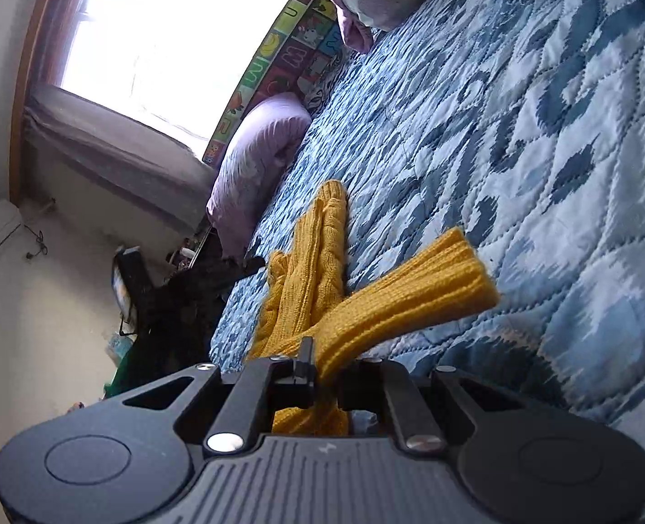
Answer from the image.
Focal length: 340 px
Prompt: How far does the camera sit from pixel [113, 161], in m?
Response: 1.755 meters

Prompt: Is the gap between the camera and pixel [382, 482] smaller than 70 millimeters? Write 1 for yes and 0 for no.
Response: 1

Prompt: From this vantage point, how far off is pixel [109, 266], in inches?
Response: 84.4 inches

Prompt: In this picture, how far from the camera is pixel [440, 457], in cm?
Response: 5.4 centimeters

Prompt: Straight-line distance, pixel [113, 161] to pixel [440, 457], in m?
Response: 2.257 meters

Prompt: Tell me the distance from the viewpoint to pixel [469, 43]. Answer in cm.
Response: 27.5 centimeters

